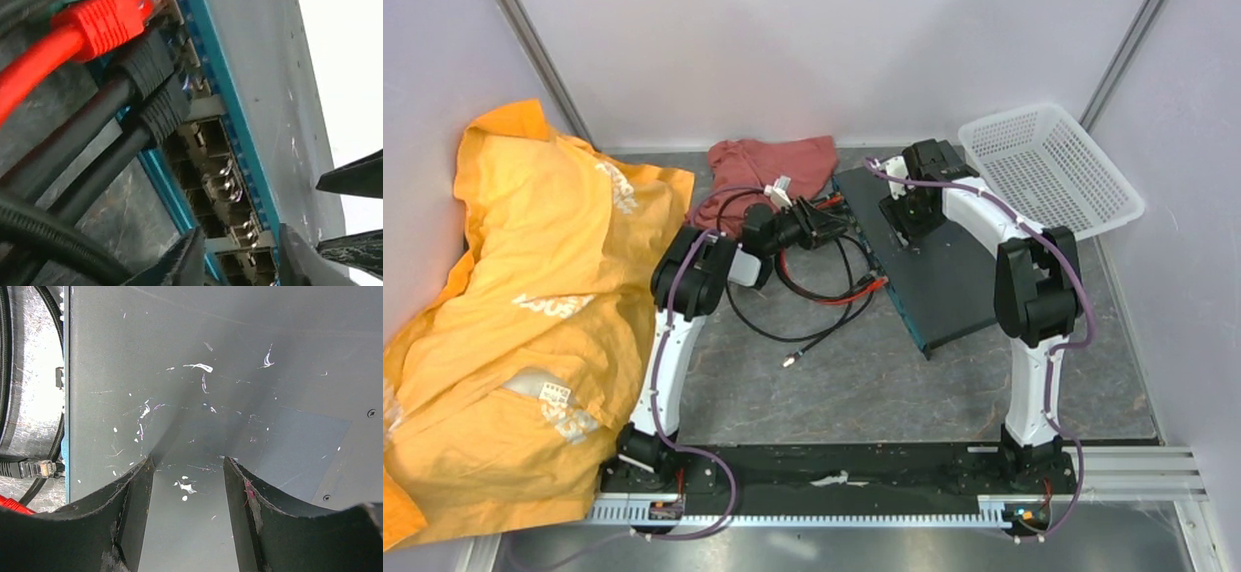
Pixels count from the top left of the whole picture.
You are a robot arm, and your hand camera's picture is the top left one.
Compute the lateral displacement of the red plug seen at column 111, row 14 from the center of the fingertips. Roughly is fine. I need to move sideways to line up with the red plug seen at column 111, row 14, and the move is 3 cm left.
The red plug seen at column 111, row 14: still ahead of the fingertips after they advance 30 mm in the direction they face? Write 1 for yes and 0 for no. 0
